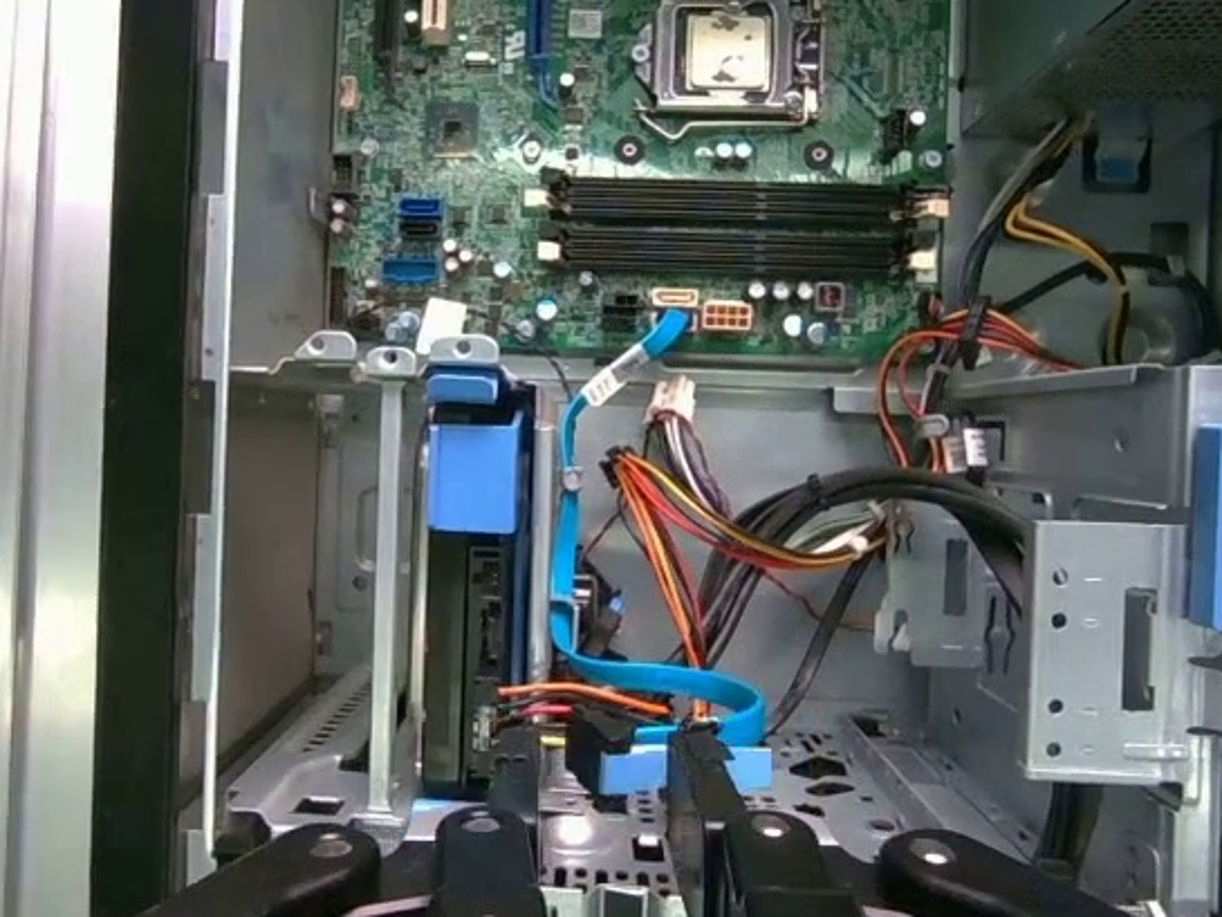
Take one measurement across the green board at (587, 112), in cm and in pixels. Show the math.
Real size ~ 24.4 cm
Opposite edges: (338, 106), (945, 121)
Apparent size = sqrt((945 - 338)**2 + (121 - 106)**2) = 607 px
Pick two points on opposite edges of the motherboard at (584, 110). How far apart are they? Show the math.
Real size ~ 24.5 cm
Opposite edges: (338, 103), (947, 122)
Apparent size = sqrt((947 - 338)**2 + (122 - 103)**2) = 609 px
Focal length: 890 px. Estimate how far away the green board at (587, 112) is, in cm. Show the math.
Distance from the camera = focal length * real size / apparent size = 890 * 24.4 / 607 = 35.8 cm
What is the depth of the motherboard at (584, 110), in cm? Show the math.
Distance from the camera = focal length * real size / apparent size = 890 * 24.5 / 609 = 35.8 cm
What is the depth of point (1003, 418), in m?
0.297
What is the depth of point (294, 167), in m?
0.331
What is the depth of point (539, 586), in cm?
22.9
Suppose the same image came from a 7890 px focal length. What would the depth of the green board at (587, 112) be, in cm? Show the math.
Distance from the camera = focal length * real size / apparent size = 7890 * 24.4 / 607 = 317.2 cm
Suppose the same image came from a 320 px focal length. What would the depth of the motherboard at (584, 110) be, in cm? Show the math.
Distance from the camera = focal length * real size / apparent size = 320 * 24.5 / 609 = 12.9 cm
